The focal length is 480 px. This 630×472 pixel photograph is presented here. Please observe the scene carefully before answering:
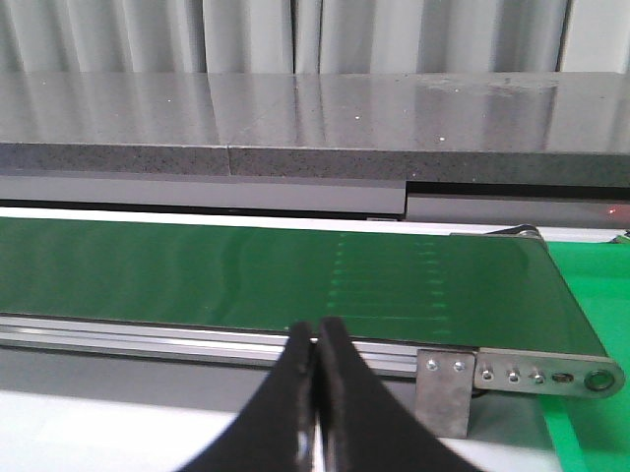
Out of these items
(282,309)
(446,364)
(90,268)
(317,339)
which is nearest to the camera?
(317,339)

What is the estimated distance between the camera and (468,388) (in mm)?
301

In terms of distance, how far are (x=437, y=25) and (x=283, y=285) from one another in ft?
3.210

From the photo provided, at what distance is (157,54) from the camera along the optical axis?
1.257m

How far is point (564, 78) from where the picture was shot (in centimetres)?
100.9

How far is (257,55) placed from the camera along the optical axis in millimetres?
1205

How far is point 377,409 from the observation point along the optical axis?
7.5cm

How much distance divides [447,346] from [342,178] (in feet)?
1.086

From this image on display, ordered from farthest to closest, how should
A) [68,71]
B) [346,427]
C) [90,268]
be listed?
[68,71] → [90,268] → [346,427]

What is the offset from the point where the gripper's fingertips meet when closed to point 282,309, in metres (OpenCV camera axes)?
(-0.024, 0.026, 0.217)

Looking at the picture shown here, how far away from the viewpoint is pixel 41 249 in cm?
42.2

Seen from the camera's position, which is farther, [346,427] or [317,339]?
[317,339]

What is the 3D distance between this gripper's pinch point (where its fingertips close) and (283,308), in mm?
221

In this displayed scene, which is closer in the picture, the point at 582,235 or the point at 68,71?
the point at 582,235

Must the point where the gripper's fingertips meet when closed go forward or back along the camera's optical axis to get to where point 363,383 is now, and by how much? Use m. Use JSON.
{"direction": "back", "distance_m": 0.033}

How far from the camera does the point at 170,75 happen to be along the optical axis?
1171mm

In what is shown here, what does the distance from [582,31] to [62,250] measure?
1098mm

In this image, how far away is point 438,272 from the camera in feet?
1.222

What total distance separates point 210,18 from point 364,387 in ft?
4.123

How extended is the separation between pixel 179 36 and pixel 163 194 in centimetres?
72.6

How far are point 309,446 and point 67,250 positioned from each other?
40.9cm

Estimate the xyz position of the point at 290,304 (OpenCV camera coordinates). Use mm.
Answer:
(-15, 56, 338)

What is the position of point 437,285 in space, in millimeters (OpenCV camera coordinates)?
(92, 45, 356)

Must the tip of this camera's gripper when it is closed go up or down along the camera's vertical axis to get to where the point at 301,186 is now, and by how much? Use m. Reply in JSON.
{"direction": "up", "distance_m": 0.081}

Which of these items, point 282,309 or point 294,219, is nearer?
point 282,309

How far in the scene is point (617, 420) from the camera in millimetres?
324

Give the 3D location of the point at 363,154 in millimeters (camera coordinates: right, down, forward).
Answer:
(62, -84, 580)
